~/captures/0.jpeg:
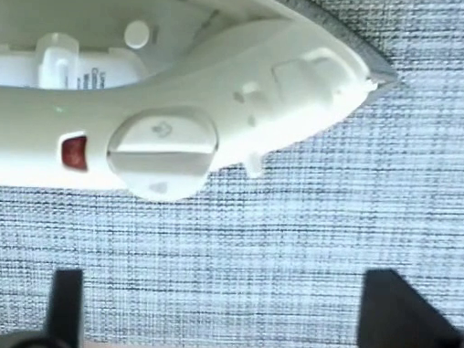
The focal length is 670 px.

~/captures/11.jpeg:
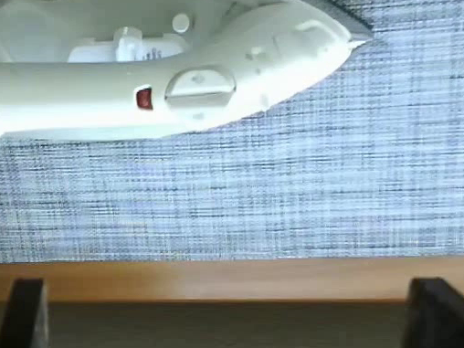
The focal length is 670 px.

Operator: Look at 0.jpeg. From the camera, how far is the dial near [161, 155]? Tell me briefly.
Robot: 204mm from the camera.
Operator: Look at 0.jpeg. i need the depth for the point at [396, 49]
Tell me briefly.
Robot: It's roughly 322mm from the lens.
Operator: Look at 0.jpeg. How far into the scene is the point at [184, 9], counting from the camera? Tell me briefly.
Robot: The camera is 251mm from the point at [184, 9].
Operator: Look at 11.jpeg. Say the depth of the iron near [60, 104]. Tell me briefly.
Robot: I'd estimate 331mm.
